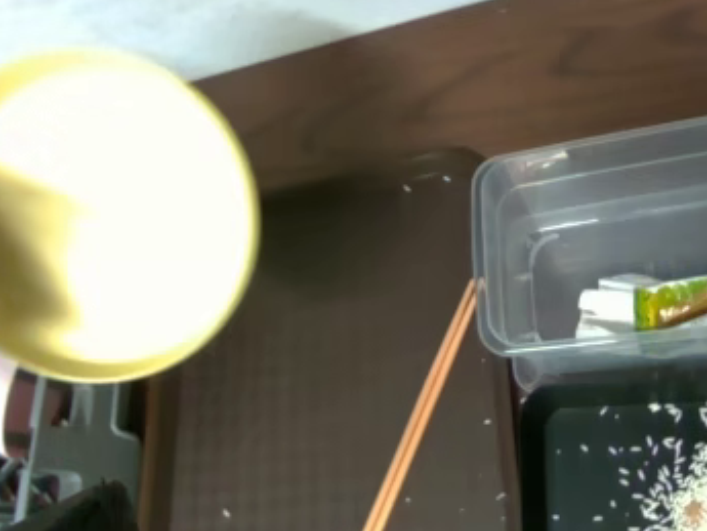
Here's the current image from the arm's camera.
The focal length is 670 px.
true distance point column 44, row 158 to point column 591, row 80 (inches): 15.7
true distance point column 394, row 345 to point column 121, row 327 (inches): 7.9
true distance point column 634, row 76 to point column 529, row 13 (inches): 4.7
farthest of point column 591, row 80 and point column 44, row 158: point column 591, row 80
estimated depth of point column 529, row 13 (inches): 22.9
depth to point column 394, row 345 (inches): 20.3
viewer distance to point column 121, row 327 (inches): 15.8
point column 361, row 195 distance to camera (inches): 23.0
